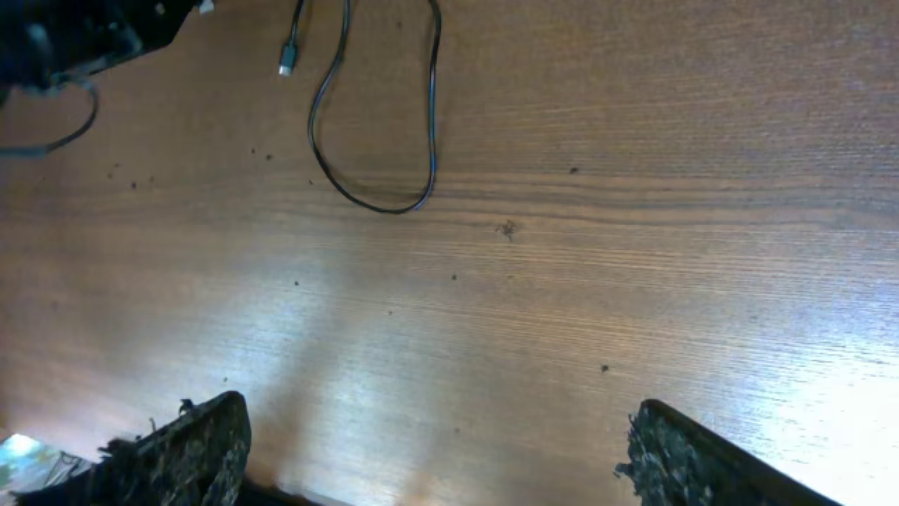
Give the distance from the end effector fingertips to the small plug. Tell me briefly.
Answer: The straight-line distance between the gripper tips and the small plug is 32 cm.
